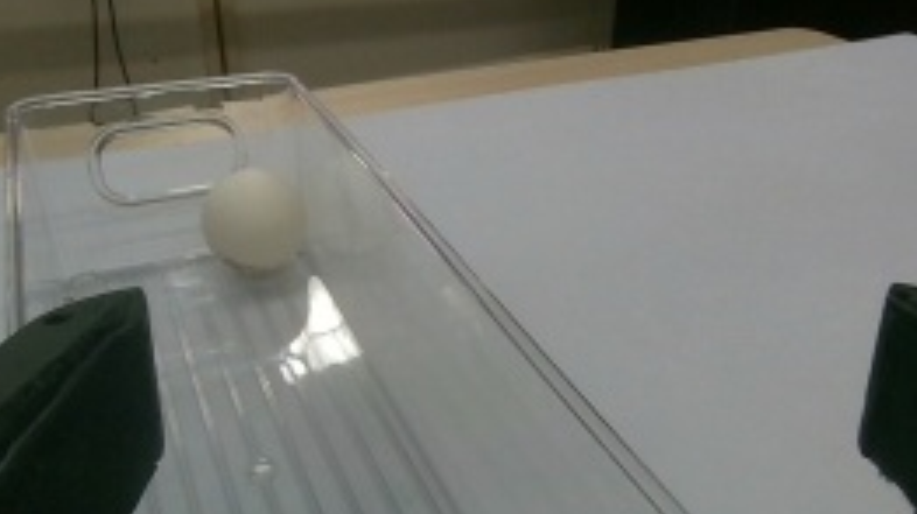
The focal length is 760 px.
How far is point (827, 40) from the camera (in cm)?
67.1
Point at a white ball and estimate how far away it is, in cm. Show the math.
Location: (257, 208)
Edge pixels: (207, 198), (298, 243)
Size in the image = √((298 - 207)² + (243 - 198)²) = 102 px
True size ≈ 3.8 cm
Distance = focal length · true size / size in the image = 760 · 3.8 / 102 = 28.3 cm
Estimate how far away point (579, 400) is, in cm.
14.5
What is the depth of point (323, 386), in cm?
24.8
